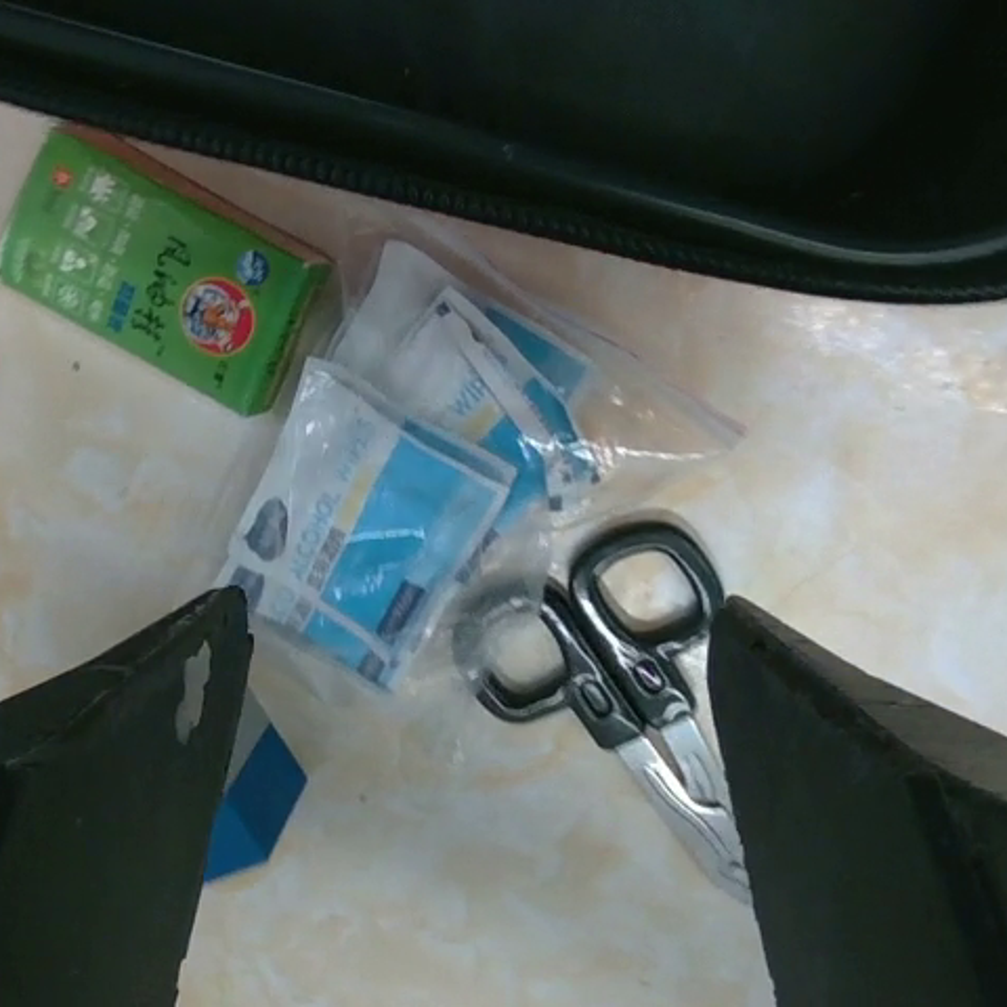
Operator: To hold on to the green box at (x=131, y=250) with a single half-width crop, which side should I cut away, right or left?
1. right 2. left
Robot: 1
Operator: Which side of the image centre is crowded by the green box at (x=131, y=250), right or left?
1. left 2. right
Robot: 1
